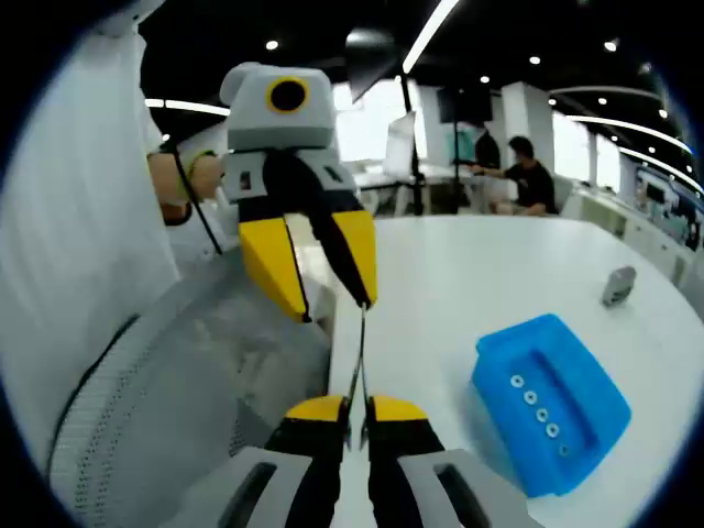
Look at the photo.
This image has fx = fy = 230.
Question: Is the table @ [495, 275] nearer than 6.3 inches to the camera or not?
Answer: No

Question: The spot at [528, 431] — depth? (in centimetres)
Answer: 11.0 centimetres

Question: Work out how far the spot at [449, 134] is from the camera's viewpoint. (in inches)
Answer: 58.4 inches

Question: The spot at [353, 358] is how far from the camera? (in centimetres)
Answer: 25.9 centimetres

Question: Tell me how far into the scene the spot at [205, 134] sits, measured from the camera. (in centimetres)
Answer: 331.0 centimetres

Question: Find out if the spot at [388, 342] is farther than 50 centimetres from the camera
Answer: No

